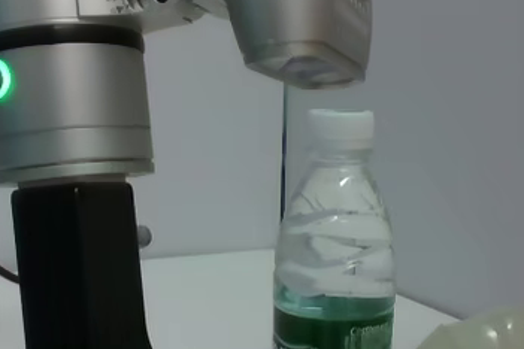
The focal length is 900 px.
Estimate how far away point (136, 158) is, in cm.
28.9
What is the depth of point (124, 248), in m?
0.289
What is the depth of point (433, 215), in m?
0.733
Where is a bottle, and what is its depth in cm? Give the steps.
Position in the image: (335, 291)
Endpoints: (274, 292), (395, 295)
Size in pixels = √((395 - 274)² + (295 - 292)²) = 121 px
Real size ≈ 5.7 cm
Distance = focal length × real size / size in pixels = 900 × 5.7 / 121 = 42.4 cm
